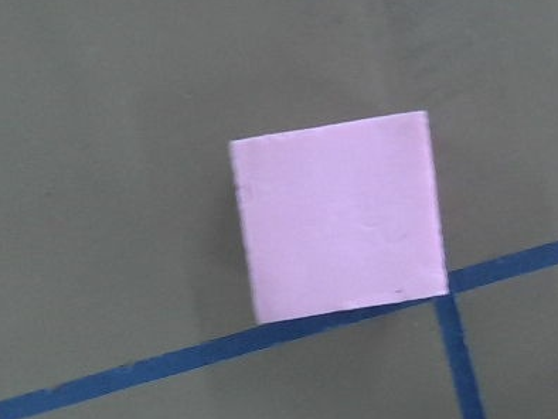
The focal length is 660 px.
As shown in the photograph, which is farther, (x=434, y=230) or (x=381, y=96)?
(x=381, y=96)

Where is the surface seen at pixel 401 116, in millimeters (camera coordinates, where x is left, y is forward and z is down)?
(-39, 206, -29)

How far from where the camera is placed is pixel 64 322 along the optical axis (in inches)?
10.94

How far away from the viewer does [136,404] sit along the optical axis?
27.9 cm

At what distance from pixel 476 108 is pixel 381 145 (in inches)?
2.95

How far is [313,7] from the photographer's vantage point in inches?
10.30

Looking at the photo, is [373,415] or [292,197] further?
[373,415]

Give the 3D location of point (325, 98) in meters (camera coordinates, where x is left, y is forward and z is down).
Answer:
(-0.019, 0.264, -0.045)

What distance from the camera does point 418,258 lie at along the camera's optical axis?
209 millimetres

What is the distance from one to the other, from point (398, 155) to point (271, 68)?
80mm

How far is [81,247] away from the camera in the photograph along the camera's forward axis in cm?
27.5

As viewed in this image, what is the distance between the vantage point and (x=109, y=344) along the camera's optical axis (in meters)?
0.278

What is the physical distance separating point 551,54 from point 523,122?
0.095 feet

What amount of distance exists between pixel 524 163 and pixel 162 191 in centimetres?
14.8

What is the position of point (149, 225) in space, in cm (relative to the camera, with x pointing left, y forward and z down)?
(5.2, 27.3, 0.7)

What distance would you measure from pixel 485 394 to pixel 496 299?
4.1 cm

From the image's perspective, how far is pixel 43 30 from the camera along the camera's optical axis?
26.8 cm

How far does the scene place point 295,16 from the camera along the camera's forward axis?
10.33 inches

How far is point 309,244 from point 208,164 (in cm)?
7.5

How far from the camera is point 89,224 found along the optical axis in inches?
10.78

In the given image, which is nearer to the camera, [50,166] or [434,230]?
[434,230]
